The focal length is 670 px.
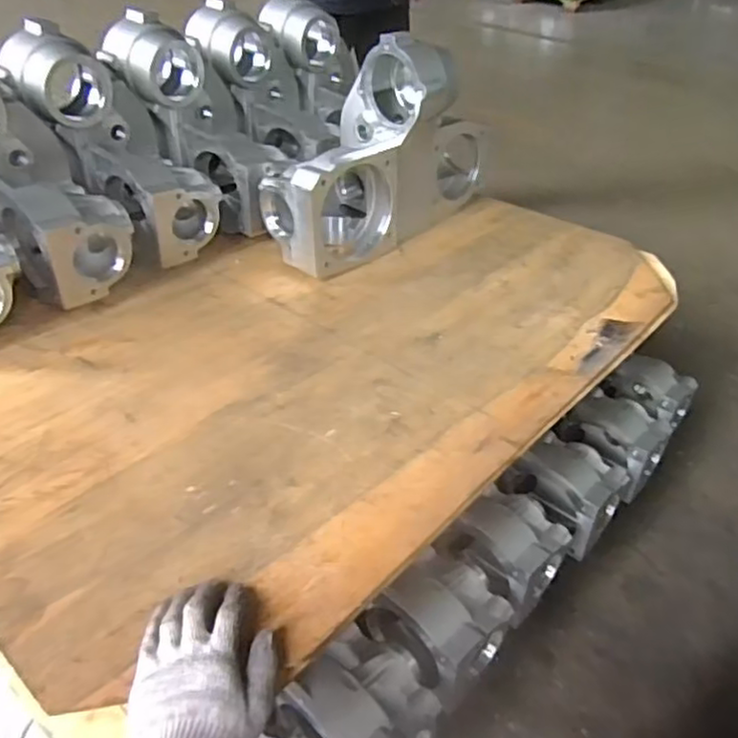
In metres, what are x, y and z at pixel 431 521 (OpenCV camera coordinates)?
(0.066, 0.159, 0.691)

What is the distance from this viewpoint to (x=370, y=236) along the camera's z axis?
3.764 ft

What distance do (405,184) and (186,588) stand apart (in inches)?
29.30

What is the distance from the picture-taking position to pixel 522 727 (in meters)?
1.004

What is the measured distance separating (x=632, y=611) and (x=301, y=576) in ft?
2.524

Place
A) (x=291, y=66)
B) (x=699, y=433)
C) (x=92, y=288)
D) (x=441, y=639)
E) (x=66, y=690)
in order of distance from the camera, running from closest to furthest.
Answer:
(x=66, y=690) < (x=441, y=639) < (x=92, y=288) < (x=291, y=66) < (x=699, y=433)

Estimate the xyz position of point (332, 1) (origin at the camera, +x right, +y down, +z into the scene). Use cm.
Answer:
(-9.3, -96.1, 176.1)

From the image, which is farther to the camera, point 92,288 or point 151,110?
point 151,110

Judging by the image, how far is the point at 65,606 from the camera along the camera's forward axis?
63.1 cm

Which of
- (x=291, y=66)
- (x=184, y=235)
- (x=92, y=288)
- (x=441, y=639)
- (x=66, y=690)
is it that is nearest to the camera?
(x=66, y=690)

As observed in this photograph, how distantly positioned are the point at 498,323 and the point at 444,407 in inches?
8.42

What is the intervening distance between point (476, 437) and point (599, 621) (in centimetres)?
58.2

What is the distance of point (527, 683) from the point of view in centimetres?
105.7

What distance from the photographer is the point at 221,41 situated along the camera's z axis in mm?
1160

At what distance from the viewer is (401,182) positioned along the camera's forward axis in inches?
43.58

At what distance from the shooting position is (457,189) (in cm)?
126.1

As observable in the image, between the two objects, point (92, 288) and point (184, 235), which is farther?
point (184, 235)

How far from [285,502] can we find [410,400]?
8.44 inches

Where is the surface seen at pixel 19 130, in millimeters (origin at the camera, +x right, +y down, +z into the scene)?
(-484, -332, 962)

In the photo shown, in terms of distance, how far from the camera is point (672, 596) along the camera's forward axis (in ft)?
3.890

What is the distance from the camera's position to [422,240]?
1195 millimetres

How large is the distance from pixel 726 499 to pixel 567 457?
56.8 cm

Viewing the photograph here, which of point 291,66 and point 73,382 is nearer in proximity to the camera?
point 73,382
